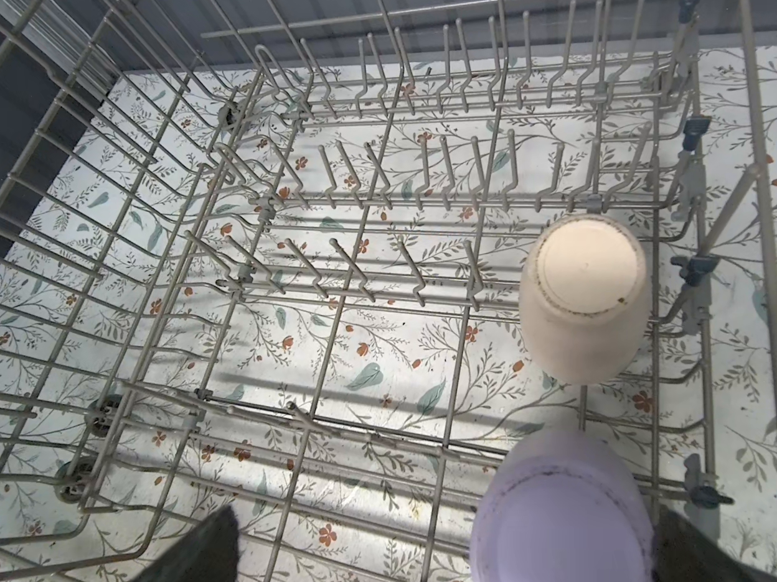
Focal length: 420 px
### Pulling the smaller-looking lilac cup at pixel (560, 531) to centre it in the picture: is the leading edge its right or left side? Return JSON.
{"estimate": "left"}

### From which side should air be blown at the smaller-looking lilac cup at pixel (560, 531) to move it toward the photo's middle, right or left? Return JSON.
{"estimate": "right"}

